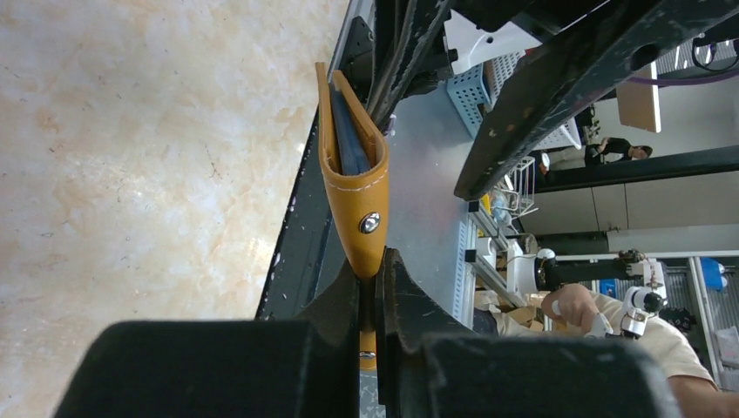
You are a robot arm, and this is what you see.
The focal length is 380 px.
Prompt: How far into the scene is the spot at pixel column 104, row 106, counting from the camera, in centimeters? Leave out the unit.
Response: 27

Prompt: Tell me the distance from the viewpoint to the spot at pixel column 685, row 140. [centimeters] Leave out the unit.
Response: 392

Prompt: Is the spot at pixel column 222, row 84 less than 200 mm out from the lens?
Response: no

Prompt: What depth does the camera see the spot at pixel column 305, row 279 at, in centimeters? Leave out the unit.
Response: 42

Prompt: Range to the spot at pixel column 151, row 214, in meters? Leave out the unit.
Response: 0.29

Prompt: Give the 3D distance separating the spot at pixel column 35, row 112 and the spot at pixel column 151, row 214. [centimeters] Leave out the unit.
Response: 9

